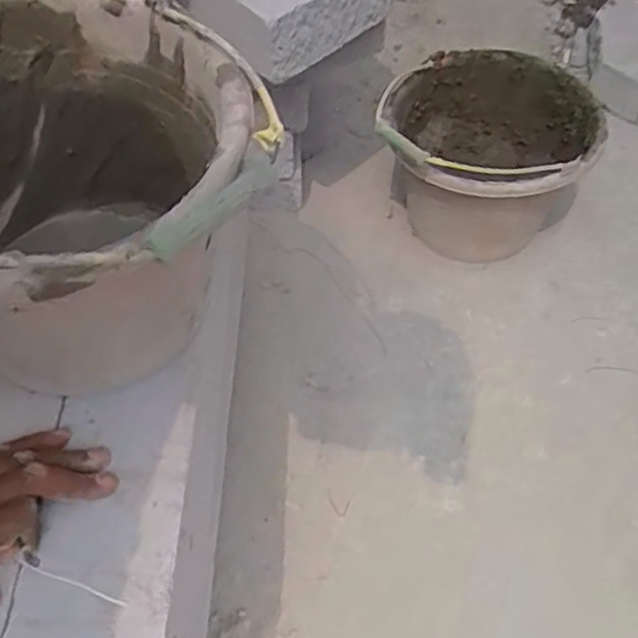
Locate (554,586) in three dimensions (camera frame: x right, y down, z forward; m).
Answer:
(0.248, 0.281, 0.733)

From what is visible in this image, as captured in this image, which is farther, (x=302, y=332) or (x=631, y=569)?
(x=302, y=332)

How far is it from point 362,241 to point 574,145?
304 mm

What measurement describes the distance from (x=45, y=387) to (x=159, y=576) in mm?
170

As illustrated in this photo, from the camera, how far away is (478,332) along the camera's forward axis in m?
0.885

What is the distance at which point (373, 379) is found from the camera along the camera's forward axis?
2.839 ft

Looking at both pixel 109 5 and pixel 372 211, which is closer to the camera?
pixel 109 5

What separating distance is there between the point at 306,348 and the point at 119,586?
46.3 centimetres

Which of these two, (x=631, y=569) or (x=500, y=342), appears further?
(x=500, y=342)

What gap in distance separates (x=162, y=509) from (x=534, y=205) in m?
0.587

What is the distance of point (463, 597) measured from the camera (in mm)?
723

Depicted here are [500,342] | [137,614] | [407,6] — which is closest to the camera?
[137,614]

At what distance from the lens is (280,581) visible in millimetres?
730

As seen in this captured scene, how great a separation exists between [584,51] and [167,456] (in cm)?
99.6

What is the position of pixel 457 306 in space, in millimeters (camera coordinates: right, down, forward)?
(180, -16, 906)

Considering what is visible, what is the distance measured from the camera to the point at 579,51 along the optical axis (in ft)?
3.745

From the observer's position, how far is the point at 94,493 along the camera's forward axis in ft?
1.556

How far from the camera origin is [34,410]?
52.1 centimetres

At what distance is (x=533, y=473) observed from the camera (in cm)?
78.9

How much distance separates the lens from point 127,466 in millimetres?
498

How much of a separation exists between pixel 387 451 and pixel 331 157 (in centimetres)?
50.6

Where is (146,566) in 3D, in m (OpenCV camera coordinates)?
(-0.112, 0.161, 0.458)

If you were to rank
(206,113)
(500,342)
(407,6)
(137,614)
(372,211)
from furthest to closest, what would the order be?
(407,6) > (372,211) > (500,342) > (206,113) > (137,614)
